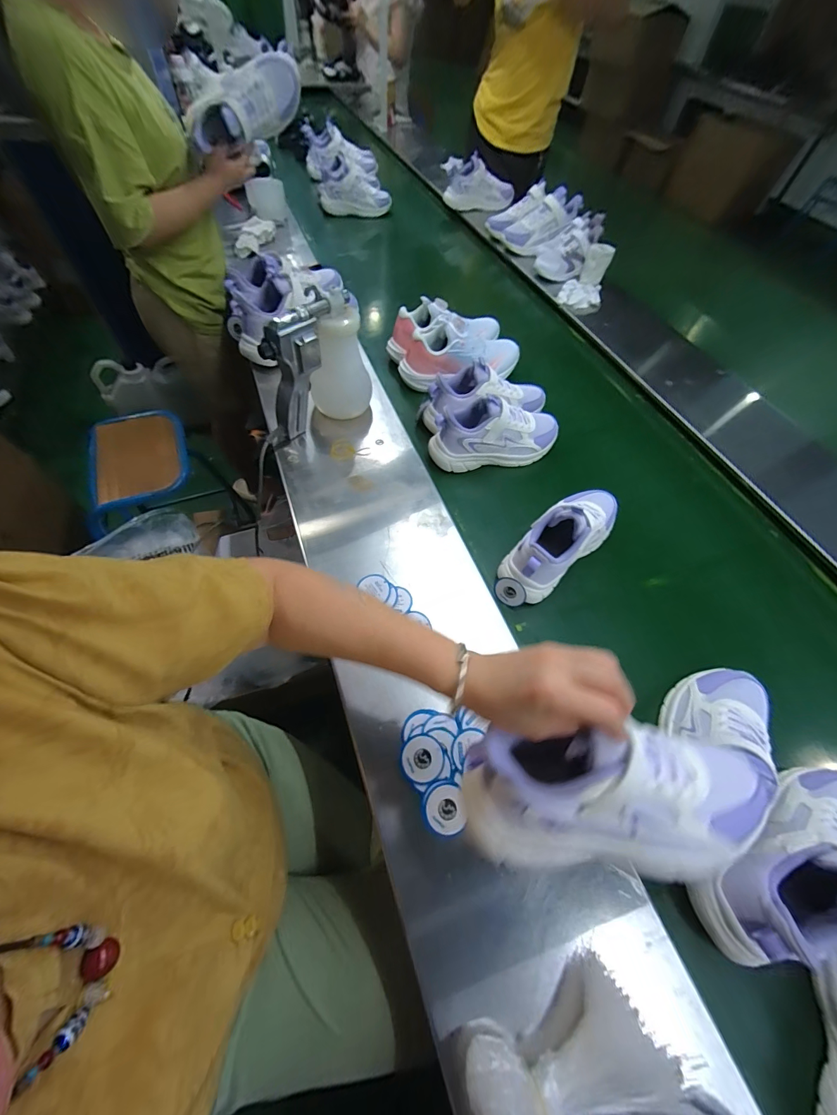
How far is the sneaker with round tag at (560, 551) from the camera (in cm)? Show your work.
Edges: (499, 600), (610, 493)
Actual size across the line of sight ≈ 22.9 cm
Apparent size = √((610 − 499)² + (600 − 493)²) = 154 px
Focal length ≈ 380 px
Depth = focal length × actual size ÷ apparent size = 380 × 22.9 ÷ 154 = 56.5 cm
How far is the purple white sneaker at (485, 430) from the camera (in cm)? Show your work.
Edges: (428, 441), (558, 427)
Actual size across the line of sight ≈ 23.5 cm
Apparent size = √((558 − 428)² + (441 − 427)²) = 131 px
Depth = focal length × actual size ÷ apparent size = 380 × 23.5 ÷ 131 = 68.2 cm
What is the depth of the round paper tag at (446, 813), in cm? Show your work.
Edges: (443, 783), (443, 837)
Actual size across the line of sight ≈ 5.7 cm
Apparent size = 837 − 783 = 54 px
Depth = focal length × actual size ÷ apparent size = 380 × 5.7 ÷ 54 = 40.1 cm
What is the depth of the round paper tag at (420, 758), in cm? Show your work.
Edges: (417, 735), (417, 788)
Actual size across the line of sight ≈ 5.8 cm
Apparent size = 788 − 735 = 53 px
Depth = focal length × actual size ÷ apparent size = 380 × 5.8 ÷ 53 = 41.6 cm
